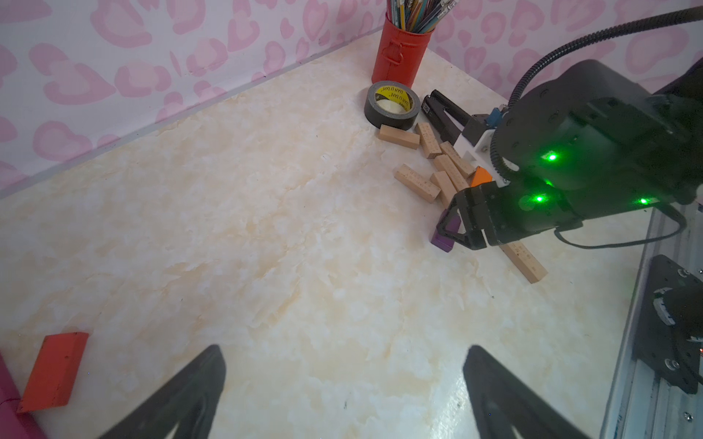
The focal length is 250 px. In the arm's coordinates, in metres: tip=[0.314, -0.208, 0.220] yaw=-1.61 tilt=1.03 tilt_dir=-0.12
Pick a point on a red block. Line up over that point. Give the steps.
Red block: pixel (52, 378)
Spot straight below the gripper: (318, 372)
Gap right in the picture: about -0.251 m
Gap up in the picture: about -0.006 m
Picture right, in the arm's axes = (cos(yaw), sin(yaw)) = (cos(-1.61), sin(-1.61)) = (-0.039, -0.999)
Picture up, in the arm's axes = (-sin(yaw), cos(yaw)) = (0.999, -0.039)
Move = gap right * picture right + gap up * picture up = -0.251 * (-0.039, -0.999) + (-0.006) * (0.999, -0.039) = (0.004, 0.251) m
Target = tip + move = (0.314, -0.208) + (0.004, 0.251) = (0.318, 0.043) m
Length of the move = sqrt(0.004^2 + 0.251^2) = 0.251 m
Lined up already (within 0.02 m)? 0.251 >= 0.02, so no
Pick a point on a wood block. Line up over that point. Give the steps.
Wood block: pixel (408, 177)
Spot straight below the gripper: (318, 372)
Gap right in the picture: about 0.135 m
Gap up in the picture: about 0.262 m
Picture right, in the arm's axes = (cos(yaw), sin(yaw)) = (cos(-1.61), sin(-1.61)) = (-0.039, -0.999)
Picture up, in the arm's axes = (-sin(yaw), cos(yaw)) = (0.999, -0.039)
Move = gap right * picture right + gap up * picture up = 0.135 * (-0.039, -0.999) + 0.262 * (0.999, -0.039) = (0.256, -0.145) m
Target = tip + move = (0.314, -0.208) + (0.256, -0.145) = (0.570, -0.353) m
Length of the move = sqrt(0.256^2 + (-0.145)^2) = 0.294 m
Lined up already (within 0.02 m)? 0.294 >= 0.02, so no
